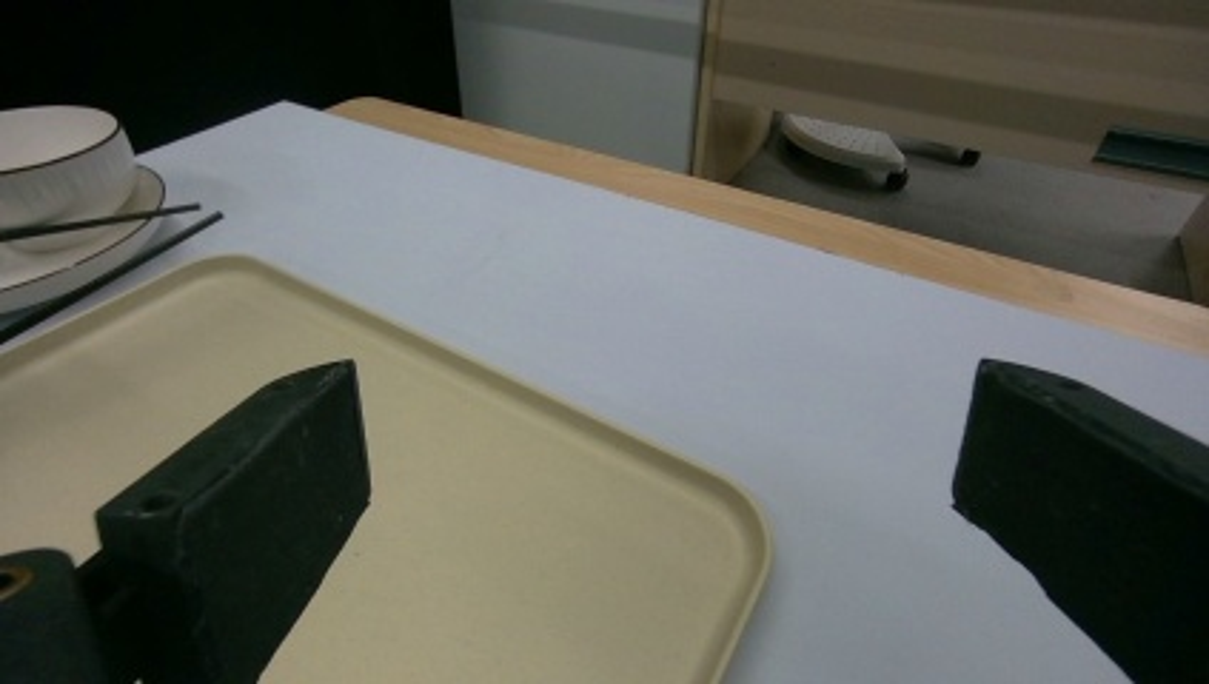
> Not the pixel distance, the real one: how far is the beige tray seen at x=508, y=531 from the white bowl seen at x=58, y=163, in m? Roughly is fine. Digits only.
0.34
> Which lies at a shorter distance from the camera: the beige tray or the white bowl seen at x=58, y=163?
beige tray
